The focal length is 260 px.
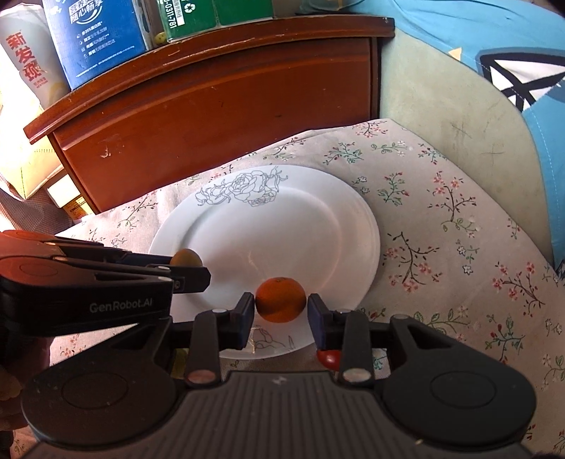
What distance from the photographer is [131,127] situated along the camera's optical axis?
26.0 cm

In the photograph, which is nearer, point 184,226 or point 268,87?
point 184,226

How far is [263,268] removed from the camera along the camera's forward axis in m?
0.209

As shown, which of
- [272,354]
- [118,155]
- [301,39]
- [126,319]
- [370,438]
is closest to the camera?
[370,438]

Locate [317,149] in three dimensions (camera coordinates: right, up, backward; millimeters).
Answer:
(47, 108, -308)

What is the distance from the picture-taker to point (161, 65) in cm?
21.2

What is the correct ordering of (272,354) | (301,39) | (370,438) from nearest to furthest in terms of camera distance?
(370,438) < (272,354) < (301,39)

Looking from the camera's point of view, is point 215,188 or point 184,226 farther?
point 215,188

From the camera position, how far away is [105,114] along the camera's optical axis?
0.235m

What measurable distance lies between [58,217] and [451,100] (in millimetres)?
685

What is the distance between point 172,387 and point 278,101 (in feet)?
1.063

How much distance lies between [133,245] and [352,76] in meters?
0.344

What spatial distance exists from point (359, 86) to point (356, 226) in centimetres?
22.8

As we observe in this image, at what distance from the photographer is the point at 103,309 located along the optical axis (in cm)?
8.2

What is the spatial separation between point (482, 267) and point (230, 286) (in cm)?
20.9

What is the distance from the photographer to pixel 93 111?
225 mm

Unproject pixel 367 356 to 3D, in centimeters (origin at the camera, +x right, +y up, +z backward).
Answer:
(2.5, -3.3, -6.5)

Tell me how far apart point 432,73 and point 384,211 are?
0.182m

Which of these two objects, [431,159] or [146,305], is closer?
[146,305]

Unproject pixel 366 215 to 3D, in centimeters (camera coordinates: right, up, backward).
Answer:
(7.4, 1.9, -21.5)

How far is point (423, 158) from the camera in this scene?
0.260 metres

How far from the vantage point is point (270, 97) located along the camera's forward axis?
294mm

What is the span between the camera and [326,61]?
273 millimetres
